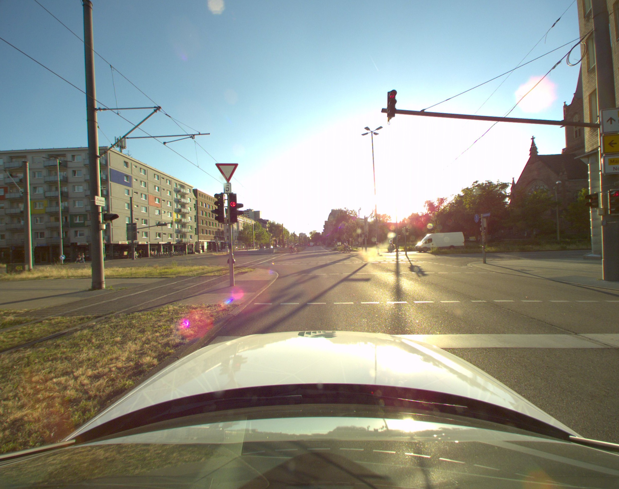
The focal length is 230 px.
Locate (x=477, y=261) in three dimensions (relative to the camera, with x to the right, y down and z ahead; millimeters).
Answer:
(12640, 1421, 17850)

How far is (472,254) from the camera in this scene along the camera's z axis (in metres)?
24.5

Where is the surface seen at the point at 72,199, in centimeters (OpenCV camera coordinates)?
(-4501, -796, 4323)

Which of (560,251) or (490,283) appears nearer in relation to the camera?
(490,283)

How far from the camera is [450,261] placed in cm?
1847

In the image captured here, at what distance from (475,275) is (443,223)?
69616mm

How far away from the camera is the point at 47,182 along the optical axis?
142 feet

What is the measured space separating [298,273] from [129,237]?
153 feet

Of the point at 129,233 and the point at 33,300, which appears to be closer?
the point at 33,300

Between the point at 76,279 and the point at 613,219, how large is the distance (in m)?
80.1

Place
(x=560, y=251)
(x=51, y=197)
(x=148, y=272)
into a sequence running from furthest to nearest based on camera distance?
1. (x=51, y=197)
2. (x=560, y=251)
3. (x=148, y=272)

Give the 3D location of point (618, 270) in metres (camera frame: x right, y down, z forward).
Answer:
(12.66, 1.13, 9.62)

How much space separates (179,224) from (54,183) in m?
25.4

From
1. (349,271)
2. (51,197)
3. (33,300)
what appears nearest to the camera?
(33,300)

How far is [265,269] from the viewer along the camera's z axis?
14.4 meters

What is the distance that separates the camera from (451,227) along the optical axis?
69237 mm

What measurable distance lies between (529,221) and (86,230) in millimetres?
80913

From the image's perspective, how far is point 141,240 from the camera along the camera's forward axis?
5061 centimetres

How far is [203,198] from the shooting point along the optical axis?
78.6 m

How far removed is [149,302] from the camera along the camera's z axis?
6.82 m

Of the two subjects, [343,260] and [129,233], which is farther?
[129,233]

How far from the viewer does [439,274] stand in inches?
438

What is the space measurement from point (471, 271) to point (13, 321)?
1675 centimetres
